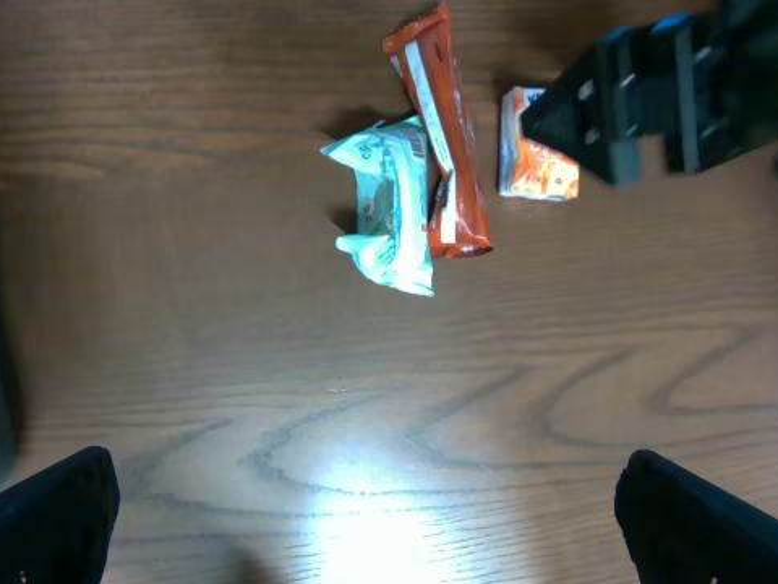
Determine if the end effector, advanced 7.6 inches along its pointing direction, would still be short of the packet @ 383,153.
Yep
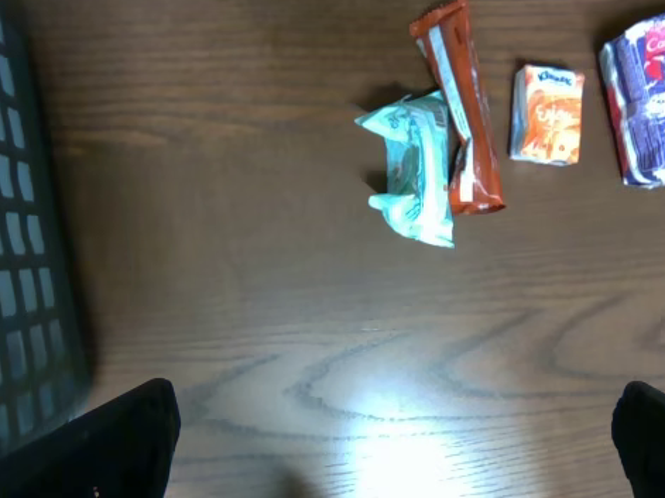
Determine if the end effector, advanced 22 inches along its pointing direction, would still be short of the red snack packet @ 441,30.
Nope
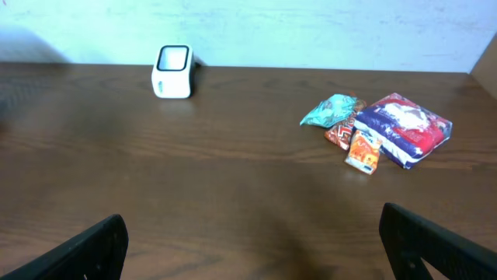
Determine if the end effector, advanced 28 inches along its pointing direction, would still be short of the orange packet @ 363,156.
Nope
